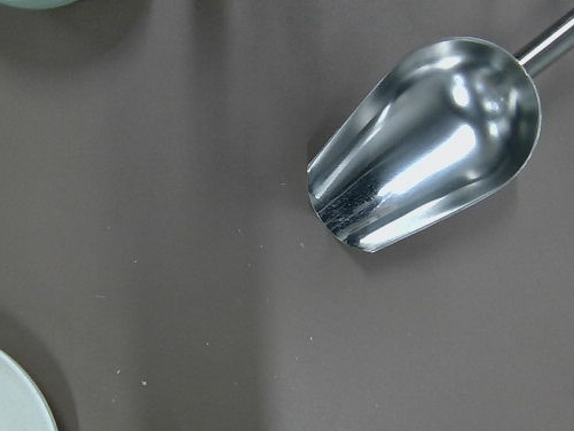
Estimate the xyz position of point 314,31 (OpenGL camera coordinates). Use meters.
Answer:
(0.019, 0.125, -0.364)

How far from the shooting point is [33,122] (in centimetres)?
37.3

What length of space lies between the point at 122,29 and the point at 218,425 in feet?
0.920

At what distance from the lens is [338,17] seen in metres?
0.364

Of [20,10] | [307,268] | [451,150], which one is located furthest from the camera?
[20,10]

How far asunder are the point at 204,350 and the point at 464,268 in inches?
7.15

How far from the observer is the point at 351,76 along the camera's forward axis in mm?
361

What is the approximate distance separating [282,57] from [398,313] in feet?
0.620

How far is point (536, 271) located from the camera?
344 mm

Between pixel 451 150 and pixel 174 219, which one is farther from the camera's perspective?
pixel 174 219

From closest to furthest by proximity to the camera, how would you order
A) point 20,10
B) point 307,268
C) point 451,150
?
point 451,150 → point 307,268 → point 20,10

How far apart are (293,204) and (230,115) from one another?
7.5 centimetres

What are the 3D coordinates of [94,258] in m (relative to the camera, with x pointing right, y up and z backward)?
(-0.133, -0.030, -0.364)

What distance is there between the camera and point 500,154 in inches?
12.77

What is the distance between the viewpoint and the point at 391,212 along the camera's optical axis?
0.336 meters

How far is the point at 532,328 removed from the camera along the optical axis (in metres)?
0.342

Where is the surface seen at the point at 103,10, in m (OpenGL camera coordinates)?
(-0.128, 0.143, -0.375)

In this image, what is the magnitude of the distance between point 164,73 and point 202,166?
0.229 ft

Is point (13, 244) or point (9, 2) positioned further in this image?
point (13, 244)

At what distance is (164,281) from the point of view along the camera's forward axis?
1.181 ft

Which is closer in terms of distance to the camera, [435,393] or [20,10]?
[435,393]

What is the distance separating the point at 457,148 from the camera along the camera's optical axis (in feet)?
1.089

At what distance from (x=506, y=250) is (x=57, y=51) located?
13.22 inches
